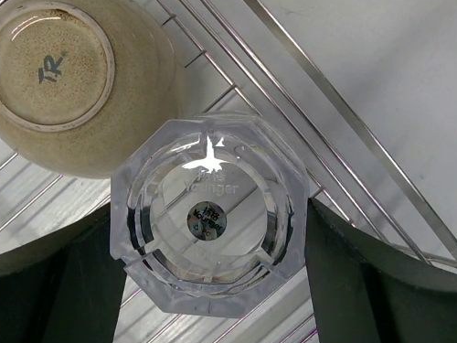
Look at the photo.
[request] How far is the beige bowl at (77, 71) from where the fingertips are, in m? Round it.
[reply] 0.09 m.
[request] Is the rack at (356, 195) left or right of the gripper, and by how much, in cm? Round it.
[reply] 10 cm to the right.
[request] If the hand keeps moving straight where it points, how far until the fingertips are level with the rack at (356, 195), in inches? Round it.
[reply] 3 in.
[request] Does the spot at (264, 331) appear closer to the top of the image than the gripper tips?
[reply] No.
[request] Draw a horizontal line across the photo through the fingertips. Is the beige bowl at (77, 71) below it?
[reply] No.
